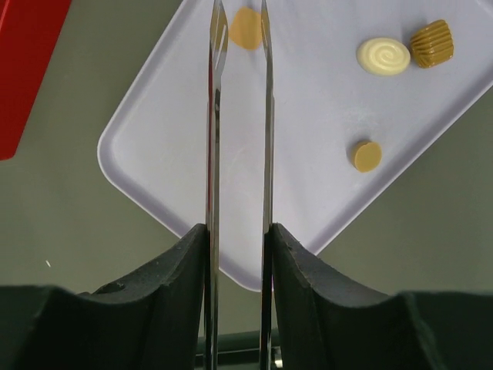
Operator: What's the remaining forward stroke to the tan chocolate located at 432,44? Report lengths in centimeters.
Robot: 13 centimeters
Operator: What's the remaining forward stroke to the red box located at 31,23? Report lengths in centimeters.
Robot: 17 centimeters
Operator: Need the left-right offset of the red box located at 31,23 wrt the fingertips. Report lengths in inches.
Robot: left 7 inches
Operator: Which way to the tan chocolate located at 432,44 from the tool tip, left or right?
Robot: right
